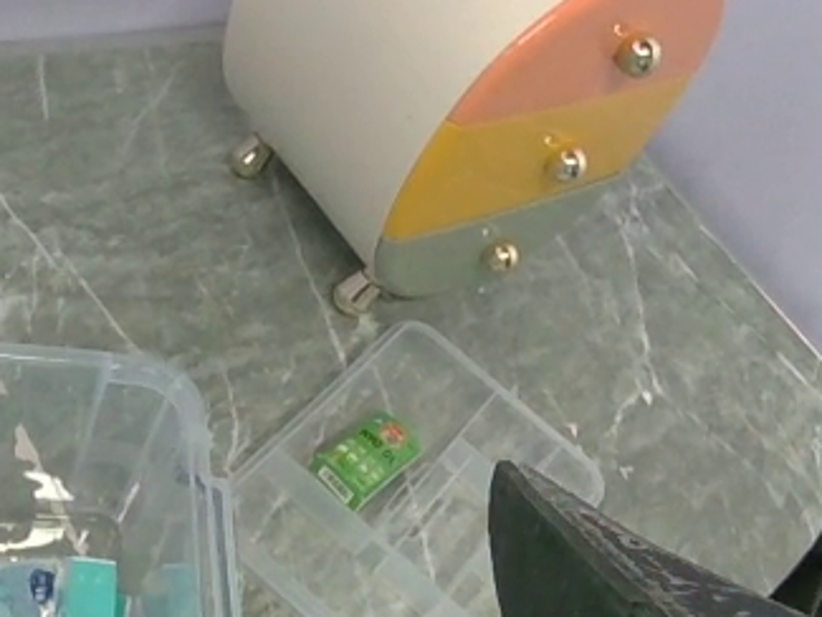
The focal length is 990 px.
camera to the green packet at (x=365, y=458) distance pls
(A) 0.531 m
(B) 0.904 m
A

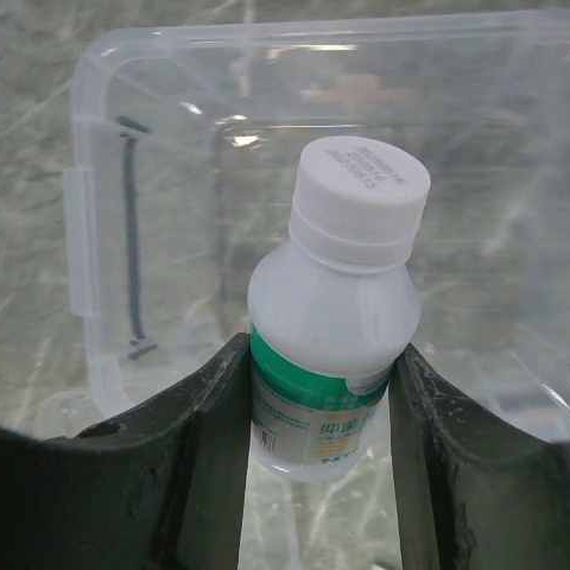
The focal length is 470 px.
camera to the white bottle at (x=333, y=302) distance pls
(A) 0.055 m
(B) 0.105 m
B

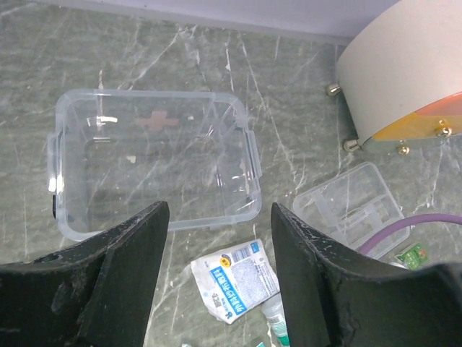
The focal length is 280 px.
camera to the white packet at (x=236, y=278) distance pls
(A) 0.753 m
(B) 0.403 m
B

